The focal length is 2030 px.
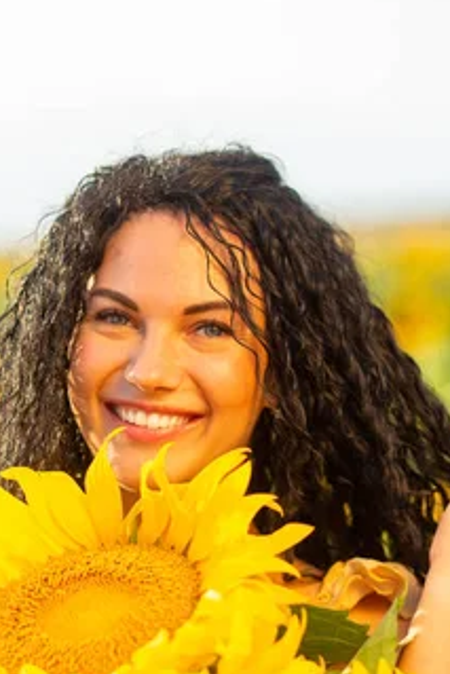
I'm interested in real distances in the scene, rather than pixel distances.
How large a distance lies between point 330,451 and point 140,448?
0.90ft

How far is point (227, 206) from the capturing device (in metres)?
2.20

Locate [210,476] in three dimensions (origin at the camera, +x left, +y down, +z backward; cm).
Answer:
(1, 12, -176)

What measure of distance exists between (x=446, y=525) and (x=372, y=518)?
0.96ft

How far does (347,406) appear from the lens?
2.25 metres

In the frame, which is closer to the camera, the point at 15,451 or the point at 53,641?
the point at 53,641

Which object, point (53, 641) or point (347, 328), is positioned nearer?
point (53, 641)

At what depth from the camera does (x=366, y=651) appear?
5.49ft

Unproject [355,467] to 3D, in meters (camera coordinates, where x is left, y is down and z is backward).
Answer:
(-0.15, 0.15, -2.25)

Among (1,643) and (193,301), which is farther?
(193,301)

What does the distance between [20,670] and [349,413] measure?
0.72 metres

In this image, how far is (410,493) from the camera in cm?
226

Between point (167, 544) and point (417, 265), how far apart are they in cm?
848

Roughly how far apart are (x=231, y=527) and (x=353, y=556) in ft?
1.76

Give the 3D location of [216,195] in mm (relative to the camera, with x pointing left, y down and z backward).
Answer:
(9, -153, -2196)

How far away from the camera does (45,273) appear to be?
7.49 feet

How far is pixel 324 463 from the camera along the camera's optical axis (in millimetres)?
2232

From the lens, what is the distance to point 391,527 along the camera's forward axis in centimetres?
221

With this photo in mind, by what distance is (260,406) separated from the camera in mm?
2169

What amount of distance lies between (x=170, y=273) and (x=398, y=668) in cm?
50

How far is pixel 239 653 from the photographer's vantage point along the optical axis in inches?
60.5
